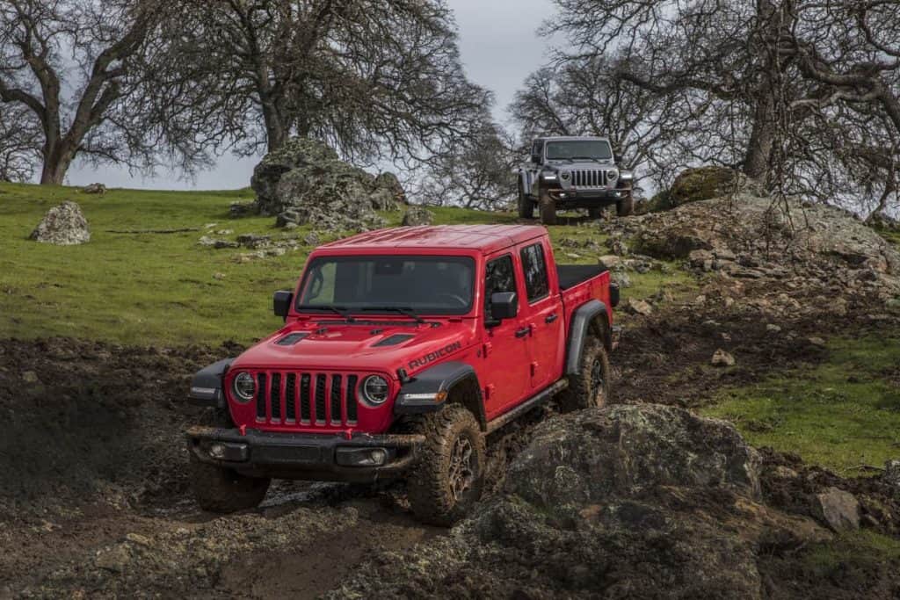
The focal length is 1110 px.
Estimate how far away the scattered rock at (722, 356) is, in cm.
1555.5
